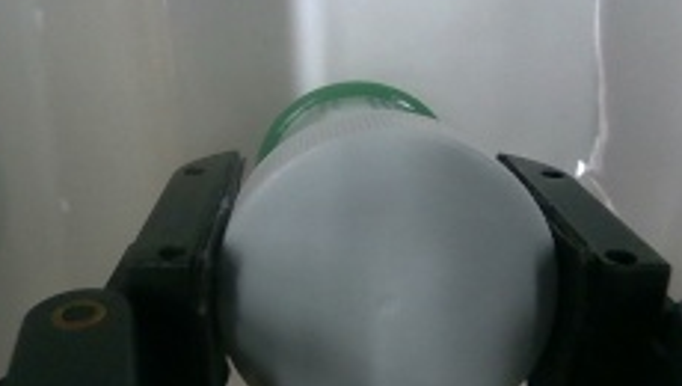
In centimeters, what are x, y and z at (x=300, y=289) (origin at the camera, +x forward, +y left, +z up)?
(8.1, 0.5, -1.2)

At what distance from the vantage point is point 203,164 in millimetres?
110

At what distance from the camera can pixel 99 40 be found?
0.157 metres

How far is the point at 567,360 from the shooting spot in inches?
3.15

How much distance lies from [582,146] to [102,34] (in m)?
0.127

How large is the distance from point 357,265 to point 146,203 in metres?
0.107

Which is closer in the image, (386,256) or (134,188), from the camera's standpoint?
(386,256)

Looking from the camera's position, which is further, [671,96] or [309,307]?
[671,96]

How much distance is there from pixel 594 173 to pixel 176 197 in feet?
0.410

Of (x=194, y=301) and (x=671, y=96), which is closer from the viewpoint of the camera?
(x=194, y=301)

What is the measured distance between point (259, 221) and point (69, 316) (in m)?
0.024

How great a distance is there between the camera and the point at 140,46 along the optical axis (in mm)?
158

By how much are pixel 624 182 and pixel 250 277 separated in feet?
0.431

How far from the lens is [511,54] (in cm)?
16.4

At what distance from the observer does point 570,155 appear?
175 millimetres

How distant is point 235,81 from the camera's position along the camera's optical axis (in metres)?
0.163

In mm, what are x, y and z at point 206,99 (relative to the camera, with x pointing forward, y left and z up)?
(164, 35, 24)

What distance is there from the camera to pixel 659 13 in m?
0.163

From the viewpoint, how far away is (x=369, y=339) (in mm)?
82

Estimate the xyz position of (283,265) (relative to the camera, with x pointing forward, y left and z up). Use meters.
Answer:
(0.080, 0.007, -0.009)
